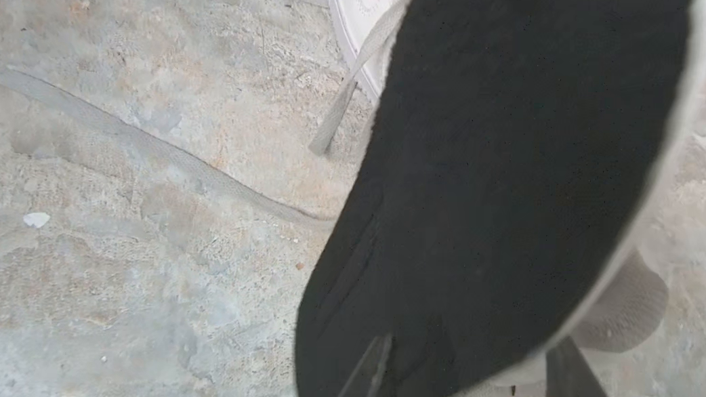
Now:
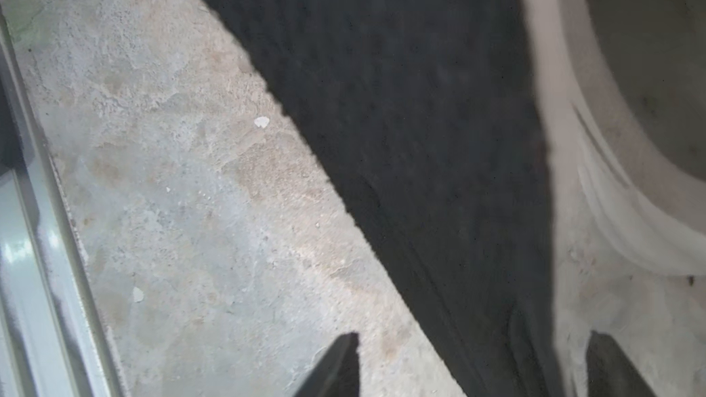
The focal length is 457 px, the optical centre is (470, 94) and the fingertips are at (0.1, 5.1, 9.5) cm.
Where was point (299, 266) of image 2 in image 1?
out of view
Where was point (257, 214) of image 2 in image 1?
[2, 348]
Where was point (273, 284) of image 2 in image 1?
out of view
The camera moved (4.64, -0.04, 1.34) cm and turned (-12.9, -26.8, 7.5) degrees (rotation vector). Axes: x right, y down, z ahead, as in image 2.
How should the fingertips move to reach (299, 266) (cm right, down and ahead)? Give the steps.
Same point in image 1: out of view, so can't triangulate
Estimated depth ≈ 24.4 cm
Right of the camera ≈ -9.1 cm
Down from the camera ≈ 8.5 cm
From the fingertips = (right, down, depth) - fingertips = (-9.1, 8.5, 24.4) - (0.1, 5.1, 9.5) = (-9.2, 3.4, 14.9) cm
Between the fingers? no
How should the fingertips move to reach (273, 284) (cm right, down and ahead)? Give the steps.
Same point in image 1: out of view, so can't triangulate
Estimated depth ≈ 24.5 cm
Right of the camera ≈ -10.5 cm
Down from the camera ≈ 9.4 cm
From the fingertips = (right, down, depth) - fingertips = (-10.5, 9.4, 24.5) - (0.1, 5.1, 9.5) = (-10.6, 4.3, 15.0) cm
Between the fingers? no
